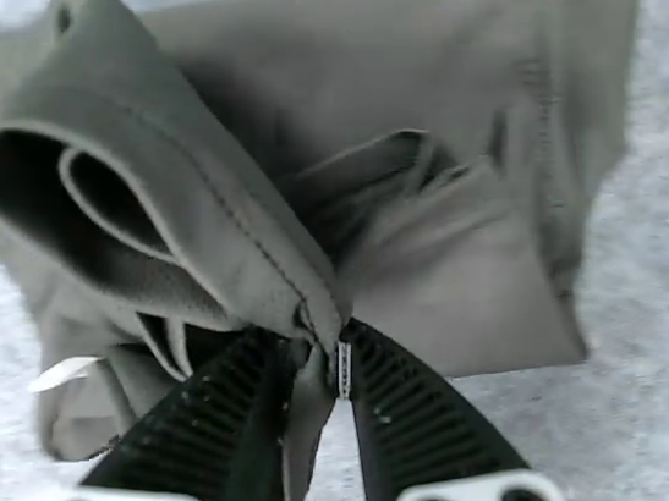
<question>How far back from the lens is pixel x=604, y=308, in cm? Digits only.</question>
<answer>20.2</answer>
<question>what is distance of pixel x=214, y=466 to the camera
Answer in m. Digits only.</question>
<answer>0.086</answer>
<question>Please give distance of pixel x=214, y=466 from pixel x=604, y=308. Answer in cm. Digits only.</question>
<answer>16.5</answer>
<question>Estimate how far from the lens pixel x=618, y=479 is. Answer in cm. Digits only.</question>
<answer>23.4</answer>
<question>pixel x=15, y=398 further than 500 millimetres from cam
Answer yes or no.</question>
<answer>no</answer>
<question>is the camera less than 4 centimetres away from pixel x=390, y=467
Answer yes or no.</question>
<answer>no</answer>
